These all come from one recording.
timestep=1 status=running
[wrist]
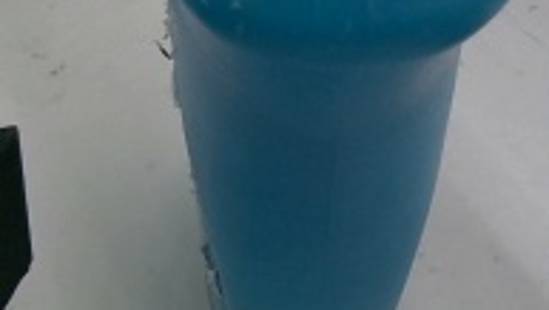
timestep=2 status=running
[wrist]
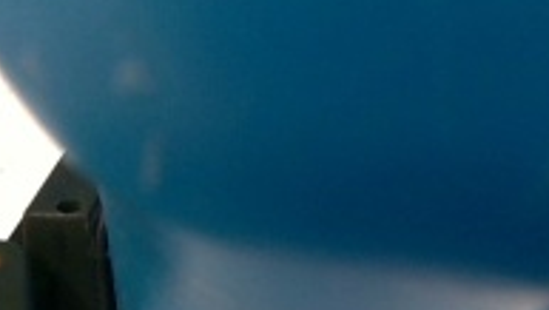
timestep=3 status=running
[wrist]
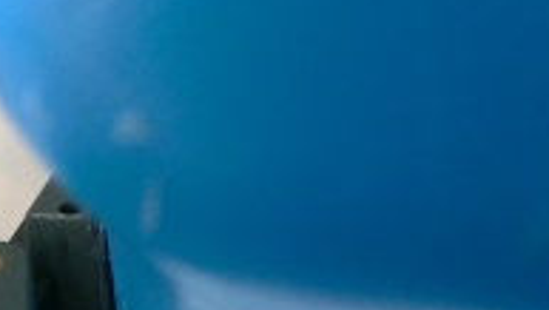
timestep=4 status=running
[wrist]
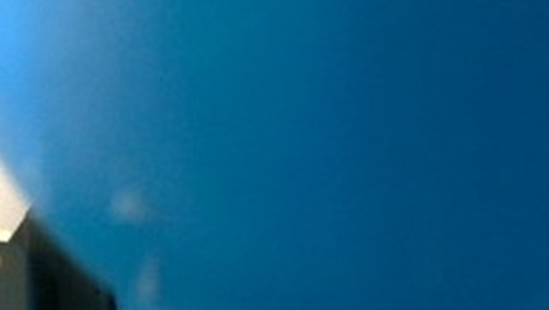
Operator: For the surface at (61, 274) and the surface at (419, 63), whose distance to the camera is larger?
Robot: surface at (61, 274)
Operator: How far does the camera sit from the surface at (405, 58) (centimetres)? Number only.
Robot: 4.8
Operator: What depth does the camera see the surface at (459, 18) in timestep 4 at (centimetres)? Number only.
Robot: 4.6
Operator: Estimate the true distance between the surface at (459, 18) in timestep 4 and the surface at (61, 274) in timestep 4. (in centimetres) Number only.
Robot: 6.3
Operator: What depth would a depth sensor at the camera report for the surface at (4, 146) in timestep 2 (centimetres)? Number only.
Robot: 21.0
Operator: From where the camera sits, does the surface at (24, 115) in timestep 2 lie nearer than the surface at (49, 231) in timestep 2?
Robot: no
